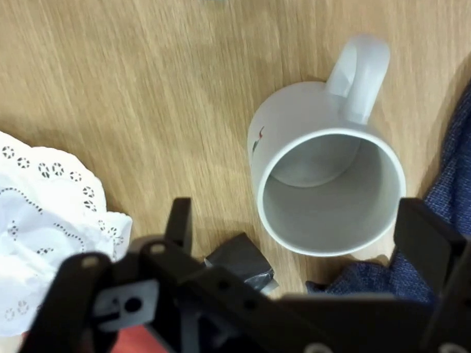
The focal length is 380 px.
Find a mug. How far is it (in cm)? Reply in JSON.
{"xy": [327, 188], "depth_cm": 31.6}
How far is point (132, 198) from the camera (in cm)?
34.9
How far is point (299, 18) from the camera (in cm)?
28.0
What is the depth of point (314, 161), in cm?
31.9
